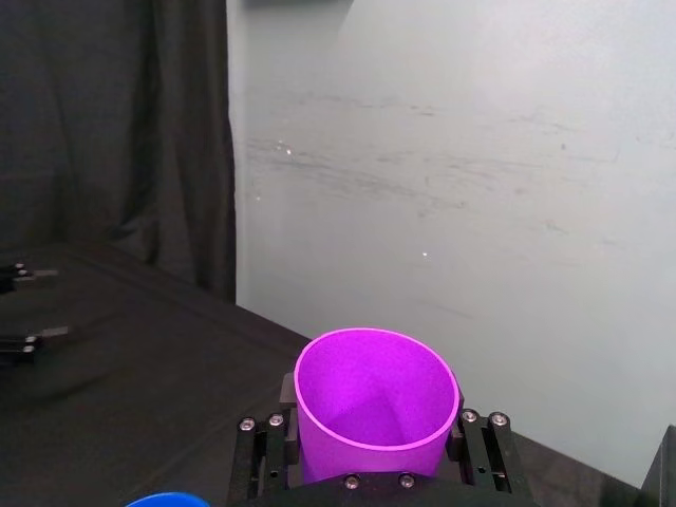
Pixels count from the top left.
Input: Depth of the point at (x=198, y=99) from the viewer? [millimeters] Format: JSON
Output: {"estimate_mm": 824}
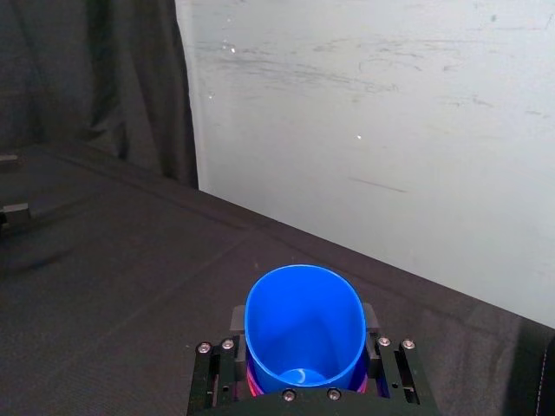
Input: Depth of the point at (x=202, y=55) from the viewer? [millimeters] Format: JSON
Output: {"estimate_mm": 799}
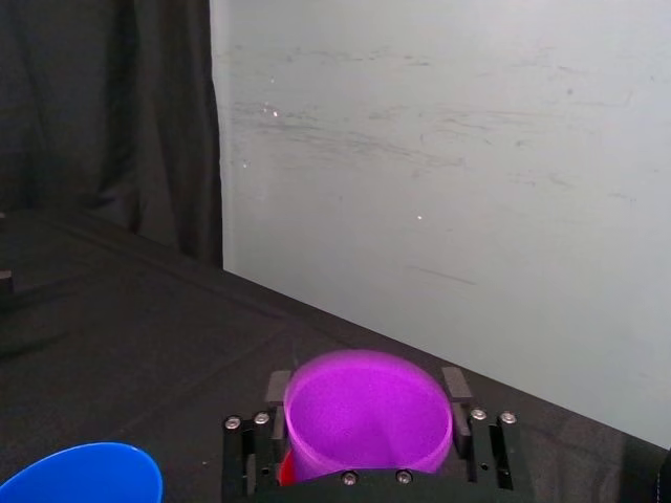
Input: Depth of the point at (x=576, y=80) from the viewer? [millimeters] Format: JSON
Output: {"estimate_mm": 510}
